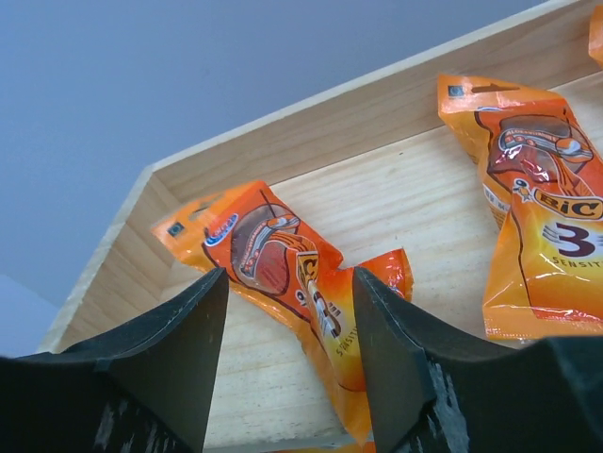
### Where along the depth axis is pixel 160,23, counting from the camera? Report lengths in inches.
13.7 in

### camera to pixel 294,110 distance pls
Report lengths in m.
0.255 m

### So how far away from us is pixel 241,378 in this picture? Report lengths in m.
0.188 m

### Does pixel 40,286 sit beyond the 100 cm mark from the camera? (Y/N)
N

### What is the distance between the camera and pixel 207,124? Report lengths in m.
0.416 m

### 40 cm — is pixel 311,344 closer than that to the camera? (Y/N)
Y

